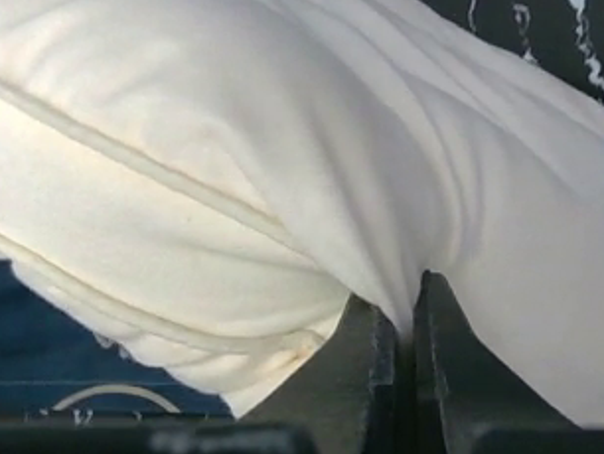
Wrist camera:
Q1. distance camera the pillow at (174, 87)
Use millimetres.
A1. 149 mm

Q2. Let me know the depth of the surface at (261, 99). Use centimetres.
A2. 14.7 cm

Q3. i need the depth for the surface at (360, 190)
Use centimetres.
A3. 14.3 cm

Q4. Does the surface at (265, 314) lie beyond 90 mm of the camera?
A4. yes

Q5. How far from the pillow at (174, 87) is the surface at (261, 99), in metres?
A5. 0.016 m

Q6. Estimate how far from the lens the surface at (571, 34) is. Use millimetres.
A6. 453 mm

